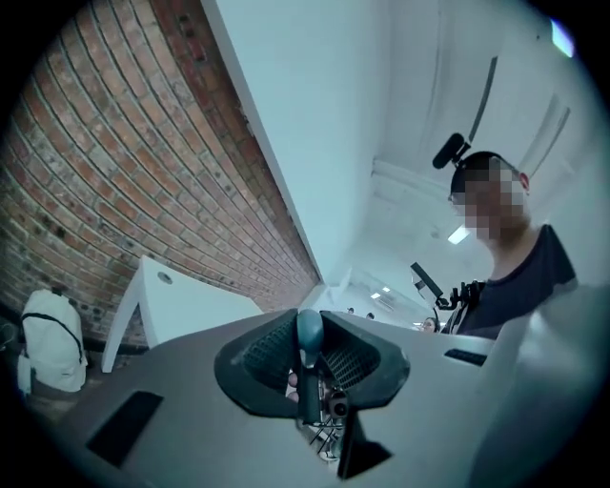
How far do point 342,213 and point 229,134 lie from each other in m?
1.31

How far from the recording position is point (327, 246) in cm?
167.0

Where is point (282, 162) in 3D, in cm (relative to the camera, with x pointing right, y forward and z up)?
(-11.7, 61.6, 37.4)

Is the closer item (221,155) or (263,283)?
(221,155)

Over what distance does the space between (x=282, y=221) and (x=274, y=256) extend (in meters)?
0.32

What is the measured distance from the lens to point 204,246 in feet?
2.09

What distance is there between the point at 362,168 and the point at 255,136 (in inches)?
48.80

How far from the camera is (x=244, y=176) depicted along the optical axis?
0.64 meters

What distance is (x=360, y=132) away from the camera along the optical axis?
1.00 meters

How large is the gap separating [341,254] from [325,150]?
74.51 inches

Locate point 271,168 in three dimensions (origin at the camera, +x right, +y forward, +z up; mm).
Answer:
(-184, 666, 375)

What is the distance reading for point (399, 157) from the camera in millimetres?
1560

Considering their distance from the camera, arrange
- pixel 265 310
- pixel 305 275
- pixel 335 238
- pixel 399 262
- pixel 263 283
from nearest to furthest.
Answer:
1. pixel 263 283
2. pixel 265 310
3. pixel 335 238
4. pixel 305 275
5. pixel 399 262

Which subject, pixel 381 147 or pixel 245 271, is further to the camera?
pixel 381 147

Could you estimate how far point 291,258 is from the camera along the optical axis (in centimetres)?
142.4

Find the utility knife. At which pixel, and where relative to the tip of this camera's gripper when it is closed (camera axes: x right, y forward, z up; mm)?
(310, 333), offset (-6, -19, -10)

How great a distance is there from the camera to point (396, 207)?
2.20m

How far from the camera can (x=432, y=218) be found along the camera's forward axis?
1.85m
